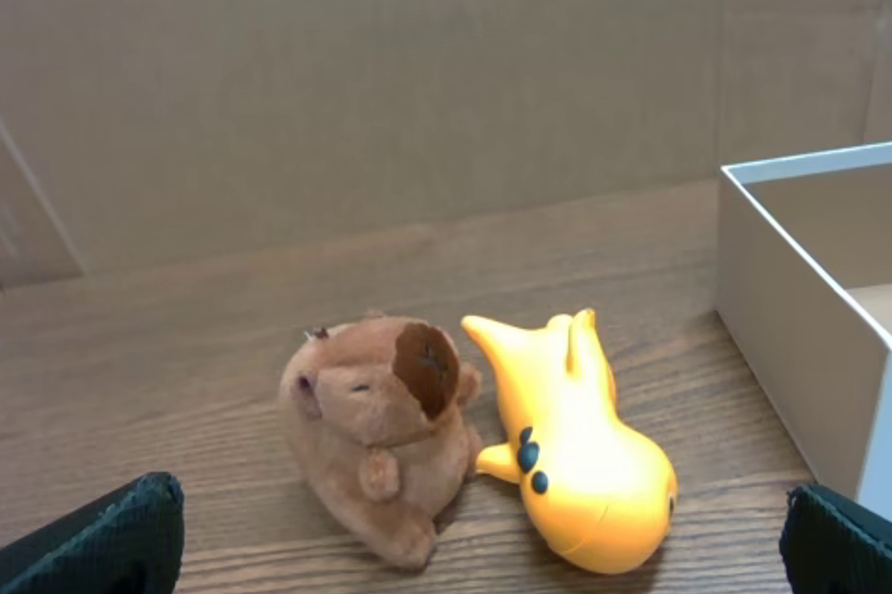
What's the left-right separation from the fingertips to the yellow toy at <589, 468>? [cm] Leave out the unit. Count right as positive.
3.9

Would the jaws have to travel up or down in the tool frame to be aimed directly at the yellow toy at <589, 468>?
down

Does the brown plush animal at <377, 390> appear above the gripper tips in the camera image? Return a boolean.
True

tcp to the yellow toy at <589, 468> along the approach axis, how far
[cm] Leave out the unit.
11.3

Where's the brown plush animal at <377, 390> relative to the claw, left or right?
left

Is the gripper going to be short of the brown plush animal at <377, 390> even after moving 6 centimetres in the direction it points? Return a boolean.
True

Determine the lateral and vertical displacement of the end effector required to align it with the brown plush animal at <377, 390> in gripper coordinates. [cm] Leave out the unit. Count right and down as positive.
[-4.5, 7.3]

